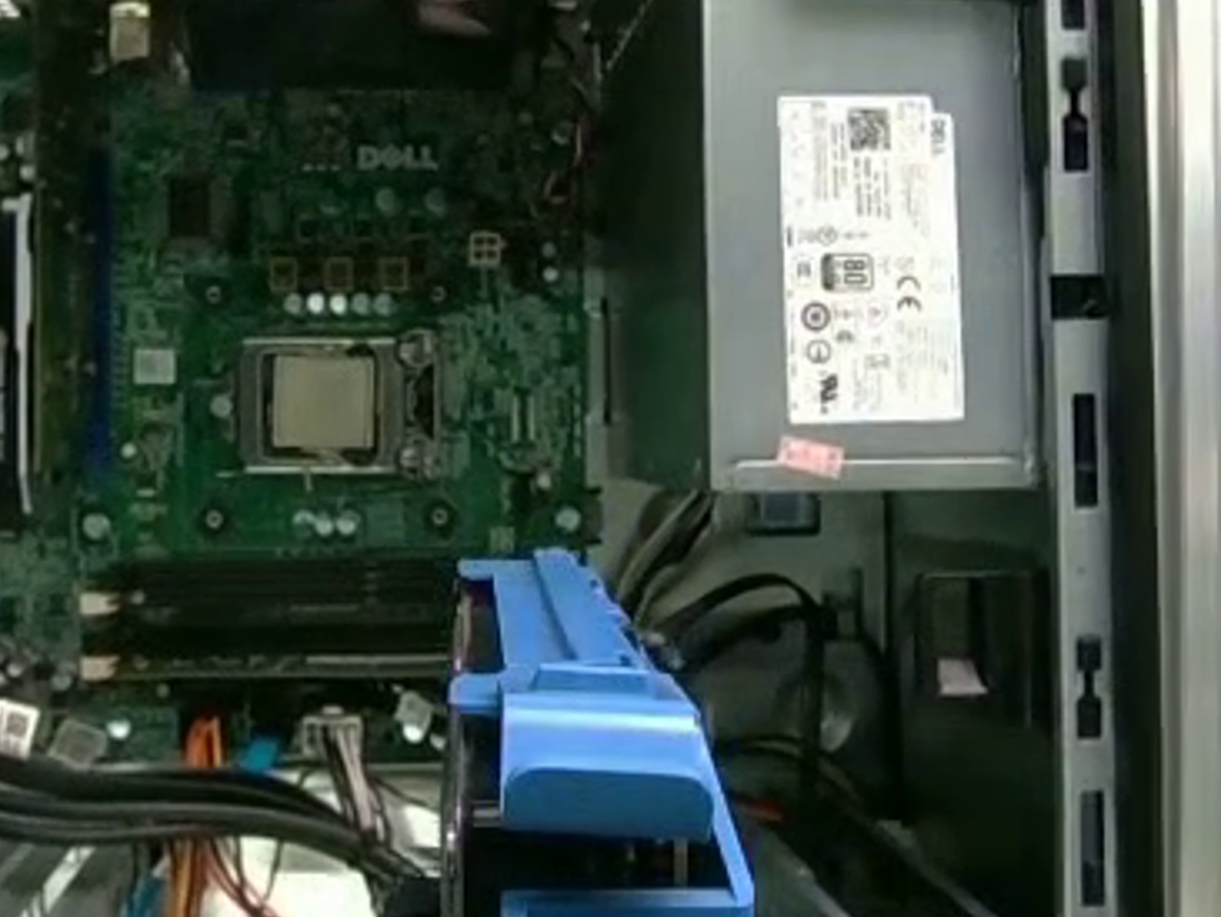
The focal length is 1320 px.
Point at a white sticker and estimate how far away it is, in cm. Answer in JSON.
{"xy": [869, 158], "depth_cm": 31.2}
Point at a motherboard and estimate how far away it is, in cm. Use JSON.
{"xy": [215, 361], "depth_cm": 43.8}
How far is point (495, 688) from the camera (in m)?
0.135
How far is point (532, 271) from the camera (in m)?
0.446
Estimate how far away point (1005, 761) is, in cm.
34.2
